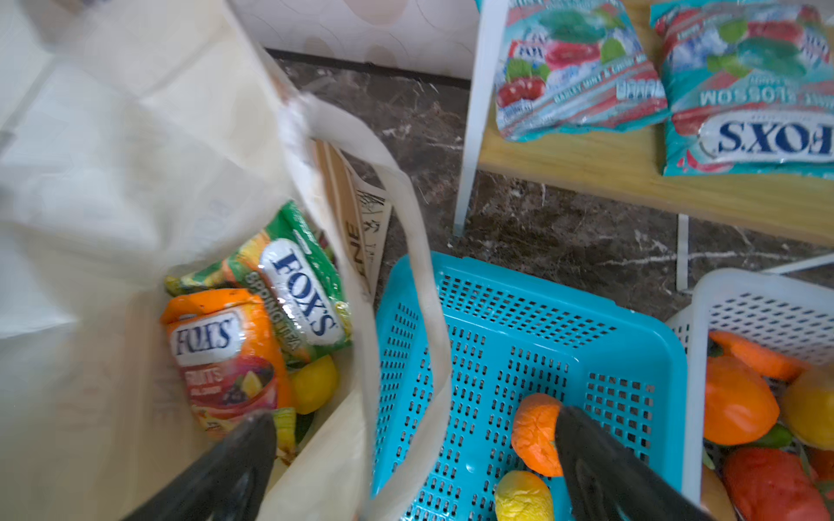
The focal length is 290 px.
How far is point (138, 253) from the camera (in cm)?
24.6
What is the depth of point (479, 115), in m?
0.186
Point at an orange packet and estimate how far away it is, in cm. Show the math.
Position in the image: (221, 341)
Edges: (188, 396), (283, 362)
Apparent size = √((283 - 188)² + (396 - 362)²) = 101 px
Real size ≈ 8.4 cm
Distance from the camera = focal length × real size / apparent size = 290 × 8.4 / 101 = 24.1 cm
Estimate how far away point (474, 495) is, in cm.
31.1
